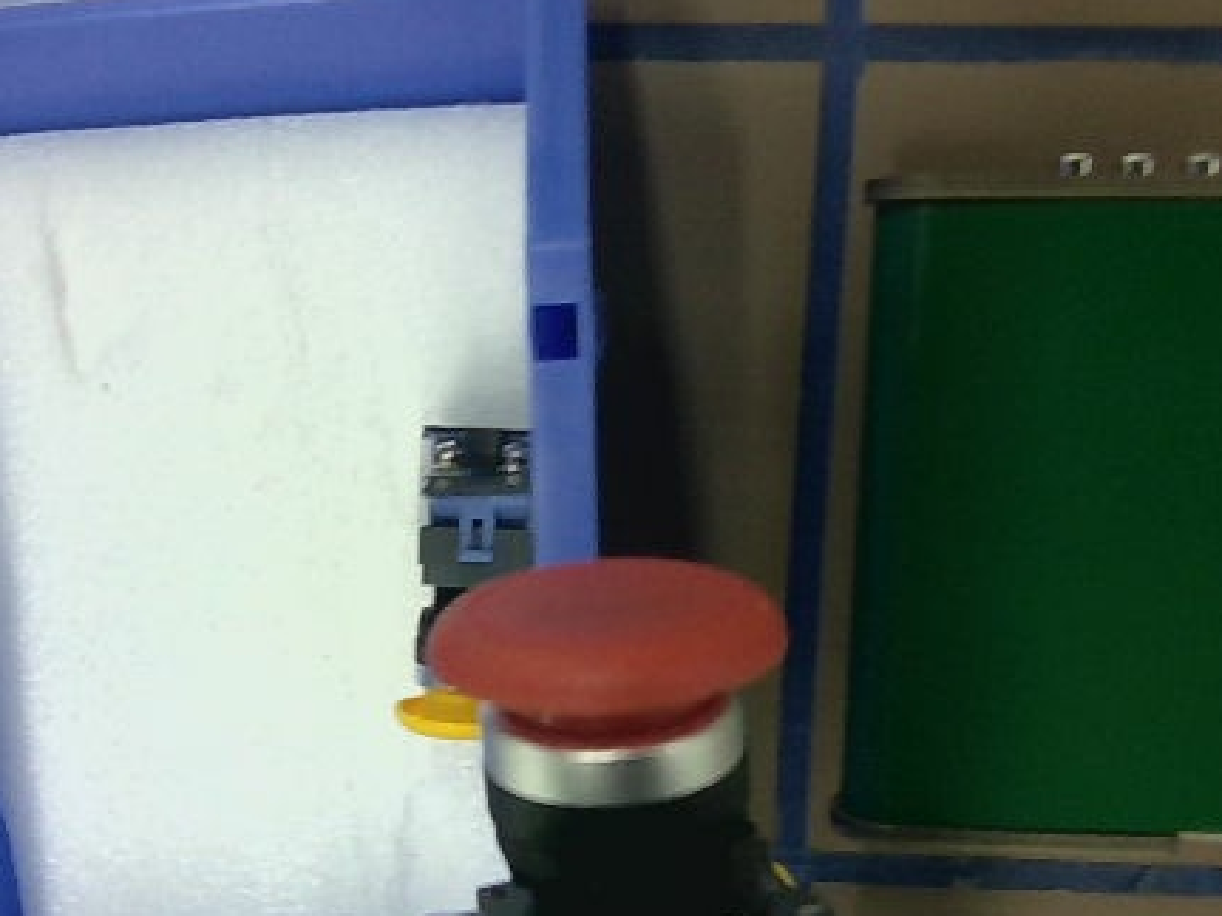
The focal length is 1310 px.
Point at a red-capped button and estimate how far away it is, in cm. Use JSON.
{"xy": [611, 645], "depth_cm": 14.5}
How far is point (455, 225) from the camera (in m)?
0.338
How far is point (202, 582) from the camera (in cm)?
35.8
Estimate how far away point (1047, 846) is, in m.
0.325
